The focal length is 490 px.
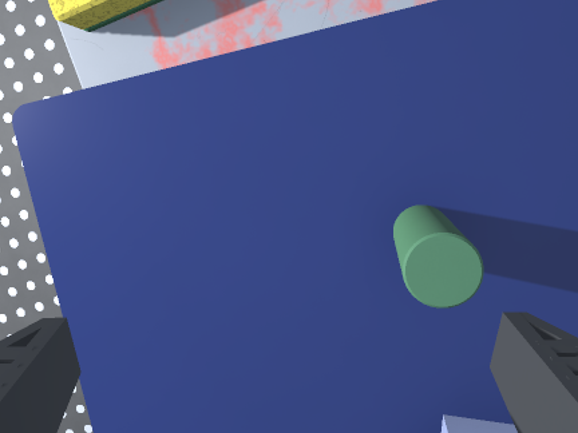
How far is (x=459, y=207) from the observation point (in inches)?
10.37

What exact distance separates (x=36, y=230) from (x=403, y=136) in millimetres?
1063

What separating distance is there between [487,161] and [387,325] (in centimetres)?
10.6

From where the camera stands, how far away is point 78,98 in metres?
0.289

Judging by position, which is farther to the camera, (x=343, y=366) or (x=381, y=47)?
(x=343, y=366)

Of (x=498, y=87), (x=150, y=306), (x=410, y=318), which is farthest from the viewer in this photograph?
(x=150, y=306)

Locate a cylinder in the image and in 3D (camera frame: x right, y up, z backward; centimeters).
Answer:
(436, 258), at (5.7, -1.6, -18.8)

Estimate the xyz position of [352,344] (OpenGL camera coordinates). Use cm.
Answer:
(3.7, -7.5, -28.5)

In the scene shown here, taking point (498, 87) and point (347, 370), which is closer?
point (498, 87)

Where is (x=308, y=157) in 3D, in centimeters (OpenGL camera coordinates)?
(1.1, 3.3, -27.2)

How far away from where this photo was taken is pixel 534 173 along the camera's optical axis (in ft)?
0.835

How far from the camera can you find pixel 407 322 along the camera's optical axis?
27.8 cm

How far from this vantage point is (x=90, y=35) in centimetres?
28.2

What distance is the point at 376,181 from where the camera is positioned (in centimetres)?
26.8

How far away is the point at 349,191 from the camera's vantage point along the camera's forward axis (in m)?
0.271

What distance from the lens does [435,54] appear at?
253 mm

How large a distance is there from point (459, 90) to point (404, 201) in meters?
0.064

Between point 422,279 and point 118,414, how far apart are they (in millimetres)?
233
